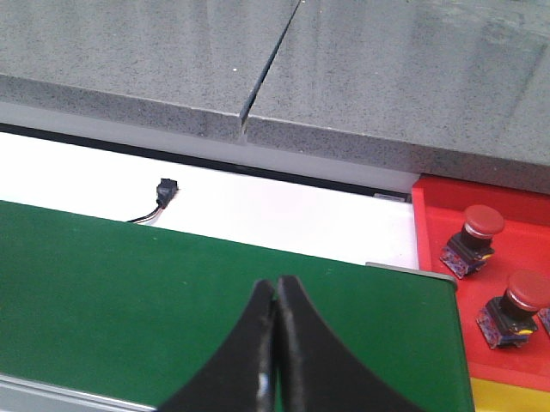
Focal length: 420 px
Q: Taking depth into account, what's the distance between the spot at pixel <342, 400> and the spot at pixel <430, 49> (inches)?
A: 27.7 inches.
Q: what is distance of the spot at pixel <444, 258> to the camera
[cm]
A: 45.5 centimetres.
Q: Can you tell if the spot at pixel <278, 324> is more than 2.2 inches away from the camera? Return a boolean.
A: True
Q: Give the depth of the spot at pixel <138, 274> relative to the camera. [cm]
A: 34.6 centimetres.
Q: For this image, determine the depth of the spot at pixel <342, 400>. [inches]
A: 2.5 inches.
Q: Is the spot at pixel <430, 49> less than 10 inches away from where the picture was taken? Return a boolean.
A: False
